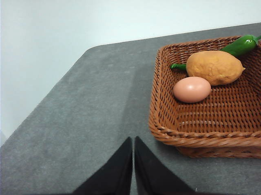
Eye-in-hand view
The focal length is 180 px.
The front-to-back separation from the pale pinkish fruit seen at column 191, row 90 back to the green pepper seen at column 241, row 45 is five centimetres.
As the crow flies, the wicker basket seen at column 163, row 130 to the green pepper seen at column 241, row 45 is twenty-five centimetres.
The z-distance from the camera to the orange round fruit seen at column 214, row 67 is thirty-one centimetres.
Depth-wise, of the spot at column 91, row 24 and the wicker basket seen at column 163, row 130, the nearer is the wicker basket seen at column 163, row 130.
